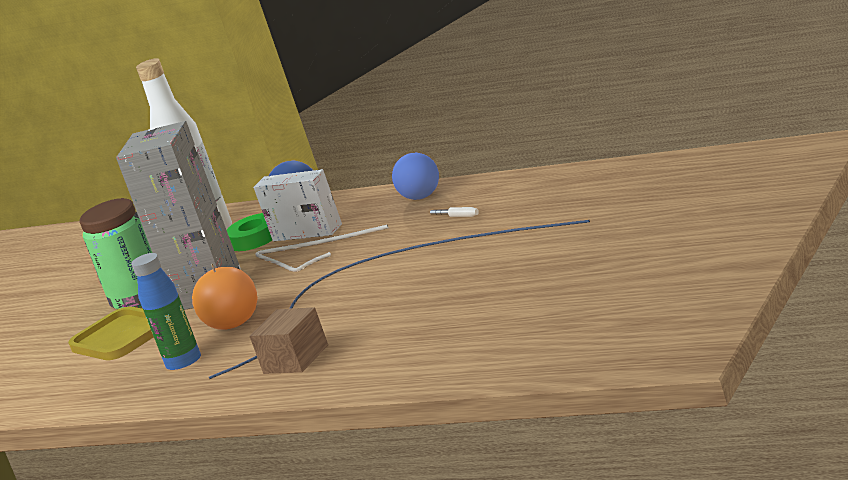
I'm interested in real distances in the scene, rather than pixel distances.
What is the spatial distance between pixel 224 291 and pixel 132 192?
17.7 centimetres

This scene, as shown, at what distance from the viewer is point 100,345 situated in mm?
2840

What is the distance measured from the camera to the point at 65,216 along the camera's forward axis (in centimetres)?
556.5

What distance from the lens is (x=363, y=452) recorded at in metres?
4.351

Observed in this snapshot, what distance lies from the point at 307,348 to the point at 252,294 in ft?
0.541

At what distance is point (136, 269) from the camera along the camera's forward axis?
8.784ft

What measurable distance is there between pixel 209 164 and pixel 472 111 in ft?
9.203

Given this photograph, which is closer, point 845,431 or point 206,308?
point 206,308

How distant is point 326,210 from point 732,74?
272.4cm

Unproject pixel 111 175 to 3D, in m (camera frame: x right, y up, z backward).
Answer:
(-0.696, 0.144, -5.453)

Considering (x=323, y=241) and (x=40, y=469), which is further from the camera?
(x=40, y=469)

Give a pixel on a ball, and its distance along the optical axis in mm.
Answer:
(415, 176), 2927 mm

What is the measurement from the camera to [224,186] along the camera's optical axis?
210.18 inches

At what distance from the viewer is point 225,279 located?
107.94 inches

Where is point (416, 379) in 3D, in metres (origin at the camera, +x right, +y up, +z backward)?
(-0.008, -0.143, -2.501)

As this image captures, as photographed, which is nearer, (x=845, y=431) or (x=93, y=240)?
(x=93, y=240)

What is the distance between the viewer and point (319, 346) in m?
2.633

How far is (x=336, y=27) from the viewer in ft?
20.548
